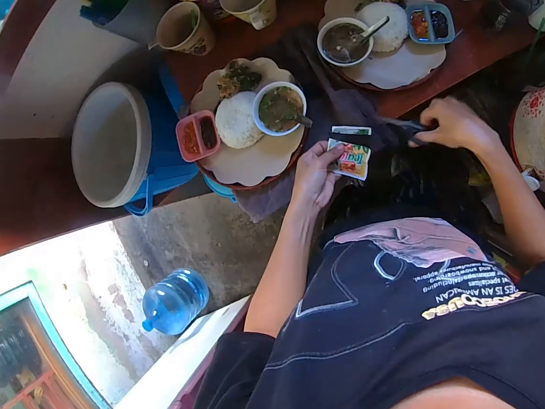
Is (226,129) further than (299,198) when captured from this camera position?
Yes

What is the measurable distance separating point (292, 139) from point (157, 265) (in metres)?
1.508

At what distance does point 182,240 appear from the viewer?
1678 mm

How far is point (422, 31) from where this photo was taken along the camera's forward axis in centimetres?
40.9

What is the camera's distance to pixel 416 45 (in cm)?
42.7

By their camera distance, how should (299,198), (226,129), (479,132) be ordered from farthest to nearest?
(226,129) → (299,198) → (479,132)

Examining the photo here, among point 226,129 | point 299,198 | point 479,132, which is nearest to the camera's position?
point 479,132

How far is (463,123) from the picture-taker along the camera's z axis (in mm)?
315

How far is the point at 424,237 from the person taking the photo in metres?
0.342

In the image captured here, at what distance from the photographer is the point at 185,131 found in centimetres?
55.0

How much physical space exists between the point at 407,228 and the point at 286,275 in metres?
0.180

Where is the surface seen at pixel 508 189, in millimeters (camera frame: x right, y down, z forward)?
(293, -19, 281)

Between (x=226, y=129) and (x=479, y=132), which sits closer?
(x=479, y=132)

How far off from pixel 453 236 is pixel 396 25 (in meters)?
0.363

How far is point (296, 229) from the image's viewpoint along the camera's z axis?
0.426m

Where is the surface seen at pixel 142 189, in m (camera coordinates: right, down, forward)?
(-0.327, -0.034, 0.679)

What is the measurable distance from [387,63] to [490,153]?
0.839ft

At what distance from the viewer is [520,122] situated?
0.393 meters

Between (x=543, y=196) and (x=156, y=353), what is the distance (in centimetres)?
187.5

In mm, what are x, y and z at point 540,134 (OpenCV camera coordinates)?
(439, -121, 327)

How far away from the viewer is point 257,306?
1.343ft

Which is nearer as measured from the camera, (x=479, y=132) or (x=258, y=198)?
(x=479, y=132)

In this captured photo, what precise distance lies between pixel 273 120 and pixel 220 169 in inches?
5.78
